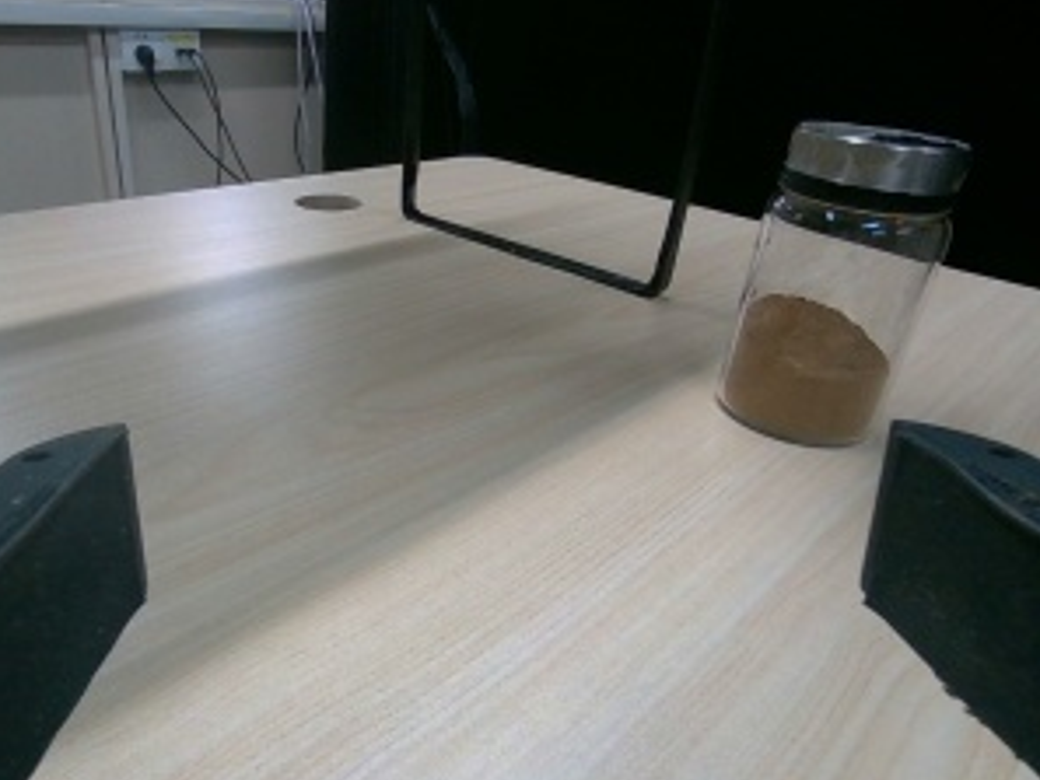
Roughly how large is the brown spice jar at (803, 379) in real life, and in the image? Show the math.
Physical size ≈ 4.8 cm
Edge pixels: (783, 435), (829, 310)
Apparent size = √((829 − 783)² + (435 − 310)²) = 133 px
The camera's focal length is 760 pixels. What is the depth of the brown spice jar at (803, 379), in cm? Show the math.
Depth = focal length × physical size / apparent size = 760 × 4.8 / 133 = 27.4 cm
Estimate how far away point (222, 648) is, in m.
0.179
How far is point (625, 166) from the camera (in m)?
1.200
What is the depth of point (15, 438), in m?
0.253
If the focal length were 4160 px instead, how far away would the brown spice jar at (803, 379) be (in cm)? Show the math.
Depth = focal length × physical size / apparent size = 4160 × 4.8 / 133 = 150.1 cm
